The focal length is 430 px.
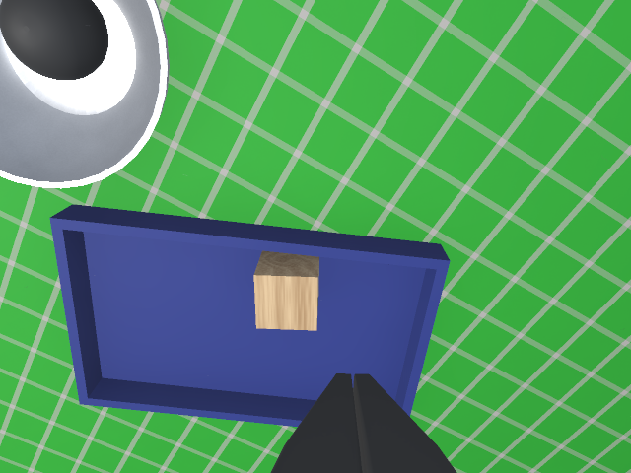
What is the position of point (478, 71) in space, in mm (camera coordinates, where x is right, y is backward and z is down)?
(84, -220, -85)

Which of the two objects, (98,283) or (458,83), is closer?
(458,83)

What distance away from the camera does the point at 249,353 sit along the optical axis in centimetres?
29.4

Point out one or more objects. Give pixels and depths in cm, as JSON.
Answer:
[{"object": "ball", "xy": [55, 35], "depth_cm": 17.9}, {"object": "cube", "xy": [287, 291], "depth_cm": 23.3}, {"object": "tray", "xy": [203, 321], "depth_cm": 28.5}, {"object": "bowl", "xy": [89, 108], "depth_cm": 23.0}]

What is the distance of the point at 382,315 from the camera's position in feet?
0.913

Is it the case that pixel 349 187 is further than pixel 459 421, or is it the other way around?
pixel 459 421

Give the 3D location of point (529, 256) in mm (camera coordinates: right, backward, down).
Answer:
(132, -261, 12)

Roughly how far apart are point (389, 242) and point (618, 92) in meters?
0.142

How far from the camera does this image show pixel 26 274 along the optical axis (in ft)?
0.914

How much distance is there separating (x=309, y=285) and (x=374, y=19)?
14.0 cm

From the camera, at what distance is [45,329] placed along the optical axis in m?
0.296

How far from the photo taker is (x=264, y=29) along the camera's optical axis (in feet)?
0.708

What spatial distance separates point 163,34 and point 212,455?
307mm

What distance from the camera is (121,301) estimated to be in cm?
28.1

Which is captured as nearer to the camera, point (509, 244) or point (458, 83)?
point (458, 83)

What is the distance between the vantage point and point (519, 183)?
243mm

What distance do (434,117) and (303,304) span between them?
0.125 m

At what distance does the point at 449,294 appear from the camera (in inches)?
10.77
